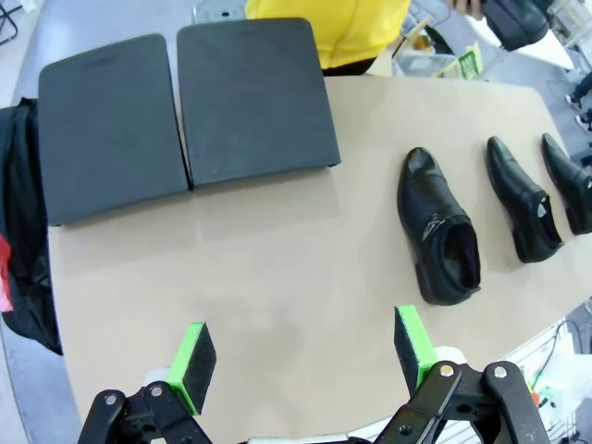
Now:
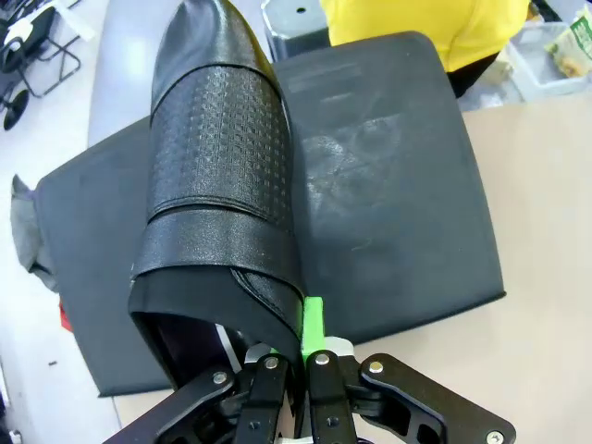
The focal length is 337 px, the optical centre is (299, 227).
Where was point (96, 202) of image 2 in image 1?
[92, 84]
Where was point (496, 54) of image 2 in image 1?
[372, 59]
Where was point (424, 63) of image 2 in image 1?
[304, 37]
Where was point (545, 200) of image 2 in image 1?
[379, 133]
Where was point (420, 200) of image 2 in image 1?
[291, 103]
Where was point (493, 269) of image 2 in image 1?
[334, 148]
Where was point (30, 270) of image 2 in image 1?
out of view
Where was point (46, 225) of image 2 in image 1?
[44, 98]
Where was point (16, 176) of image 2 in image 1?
out of view
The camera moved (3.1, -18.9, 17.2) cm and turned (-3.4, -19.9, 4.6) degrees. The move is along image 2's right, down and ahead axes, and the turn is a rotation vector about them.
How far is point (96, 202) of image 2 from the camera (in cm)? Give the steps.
Match in image 1: (92, 84)
Lens distortion: too large to triangulate
Depth by eye ≈ 28.9 cm
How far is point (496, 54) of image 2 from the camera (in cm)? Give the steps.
Match in image 1: (372, 59)
Lens distortion: too large to triangulate
Depth by eye ≈ 53.4 cm
